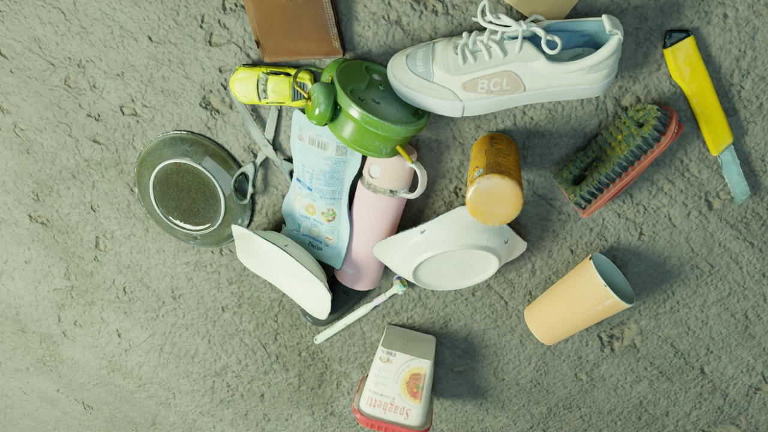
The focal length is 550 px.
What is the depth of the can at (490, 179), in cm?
61.0
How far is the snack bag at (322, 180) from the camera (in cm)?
69.8
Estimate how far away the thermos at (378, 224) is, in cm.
70.2
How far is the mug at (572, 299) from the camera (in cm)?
70.8
